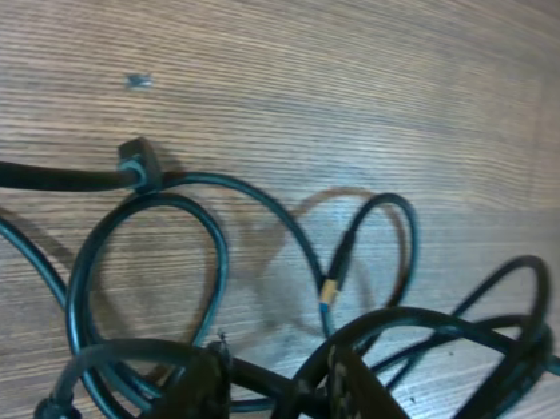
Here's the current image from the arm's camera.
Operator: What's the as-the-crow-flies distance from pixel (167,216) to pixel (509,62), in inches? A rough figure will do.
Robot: 10
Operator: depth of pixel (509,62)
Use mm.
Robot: 304
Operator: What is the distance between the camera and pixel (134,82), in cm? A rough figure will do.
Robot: 19
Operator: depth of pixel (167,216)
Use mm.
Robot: 200
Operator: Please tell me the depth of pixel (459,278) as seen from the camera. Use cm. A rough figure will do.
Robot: 30
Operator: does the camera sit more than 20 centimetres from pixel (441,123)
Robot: Yes
